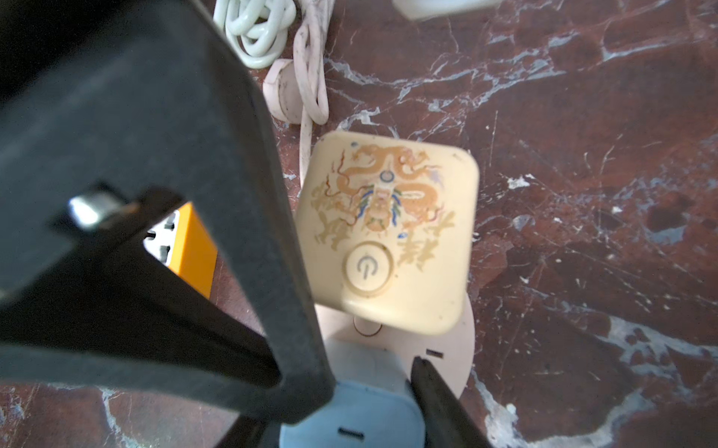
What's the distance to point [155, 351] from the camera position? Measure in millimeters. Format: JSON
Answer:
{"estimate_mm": 53}
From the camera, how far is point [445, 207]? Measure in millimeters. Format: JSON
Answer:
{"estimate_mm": 77}
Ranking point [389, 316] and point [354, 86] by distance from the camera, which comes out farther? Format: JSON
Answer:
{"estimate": "point [354, 86]"}
